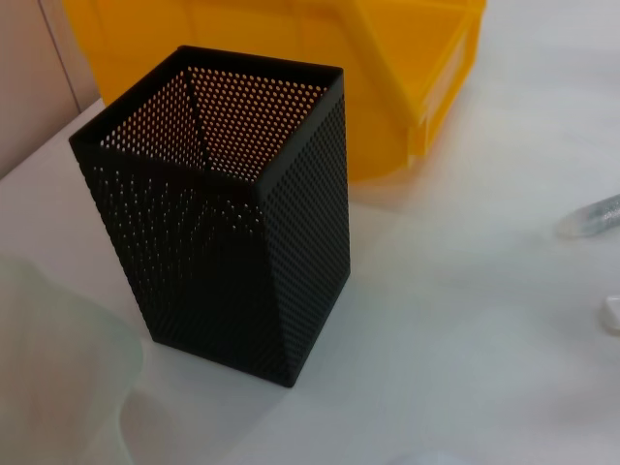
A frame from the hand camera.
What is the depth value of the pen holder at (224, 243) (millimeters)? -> 197 millimeters.
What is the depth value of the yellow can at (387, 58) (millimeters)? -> 265 millimeters.
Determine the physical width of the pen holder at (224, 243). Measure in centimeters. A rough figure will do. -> 10 centimeters.
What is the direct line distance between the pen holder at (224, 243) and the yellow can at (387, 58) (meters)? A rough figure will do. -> 0.12 meters.
